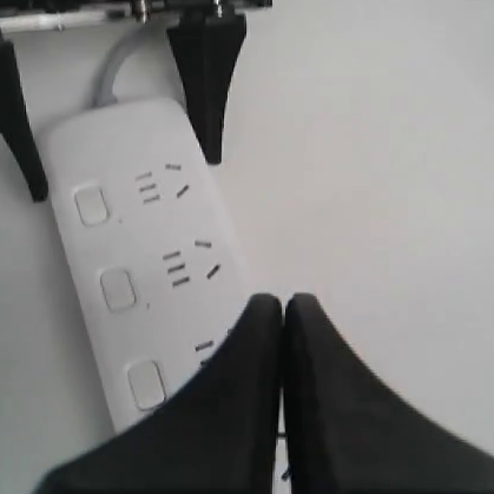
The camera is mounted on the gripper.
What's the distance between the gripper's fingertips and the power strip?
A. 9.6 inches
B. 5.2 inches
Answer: B. 5.2 inches
